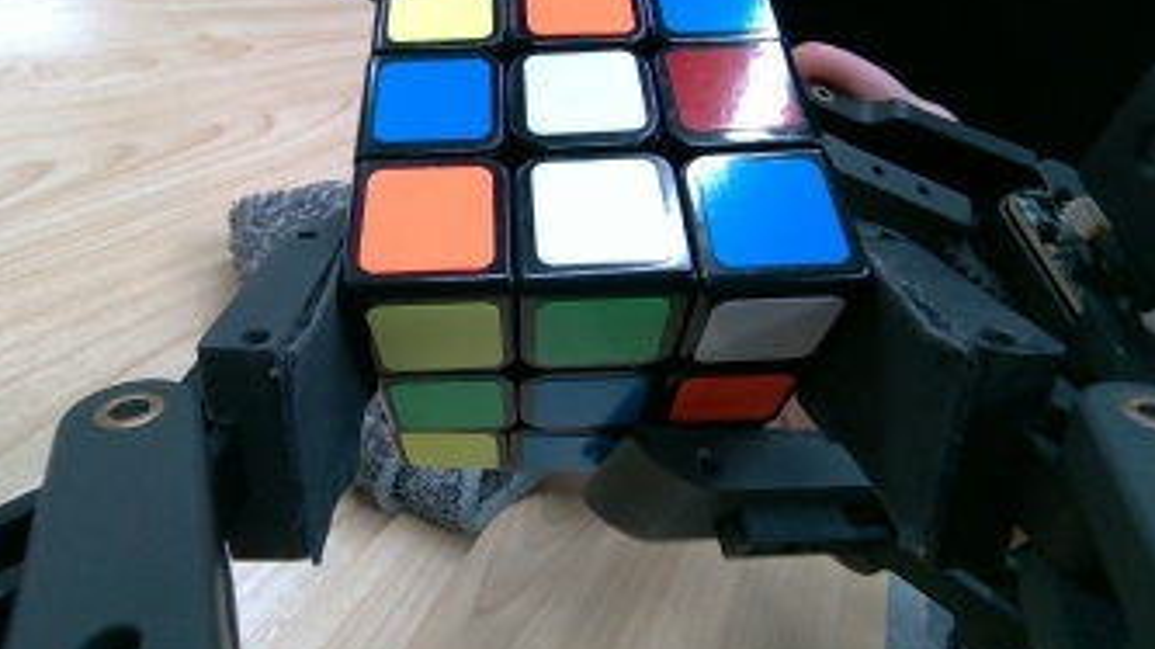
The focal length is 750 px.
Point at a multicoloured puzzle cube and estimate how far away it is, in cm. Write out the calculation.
Pixel: (605, 268)
Edge pixels: (353, 226), (842, 210)
Size in the image = √((842 - 353)² + (226 - 210)²) = 489 px
Actual size ≈ 5.6 cm
Depth = focal length · actual size / size in the image = 750 · 5.6 / 489 = 8.6 cm
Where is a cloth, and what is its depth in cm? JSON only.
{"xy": [456, 498], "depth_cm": 23.1}
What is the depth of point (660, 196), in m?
0.086
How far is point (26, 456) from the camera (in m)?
0.193
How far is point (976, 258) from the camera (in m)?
0.155
